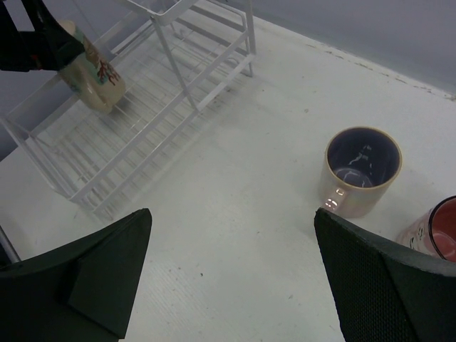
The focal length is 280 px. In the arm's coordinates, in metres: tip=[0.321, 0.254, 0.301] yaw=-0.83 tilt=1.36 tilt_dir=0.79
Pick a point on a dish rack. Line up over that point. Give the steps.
Dish rack: at (153, 121)
Where the gripper would land: (273, 279)
Gap right in the picture ≈ -0.161 m
Gap up in the picture ≈ 0.219 m
Picture right, in the arm's axes = (cos(yaw), sin(yaw)) = (cos(-0.83), sin(-0.83)) = (0.675, -0.738)
Picture up, in the arm's axes = (-sin(yaw), cos(yaw)) = (0.738, 0.675)
Move = gap right · picture right + gap up · picture up = -0.161 · (0.675, -0.738) + 0.219 · (0.738, 0.675) = (0.053, 0.267) m
New position = tip + move = (0.321, 0.254) + (0.053, 0.267) = (0.374, 0.521) m
Length of the move = √(0.053² + 0.267²) = 0.272 m
Lined up before moving (within 0.02 m)? 0.272 ≥ 0.02, so no
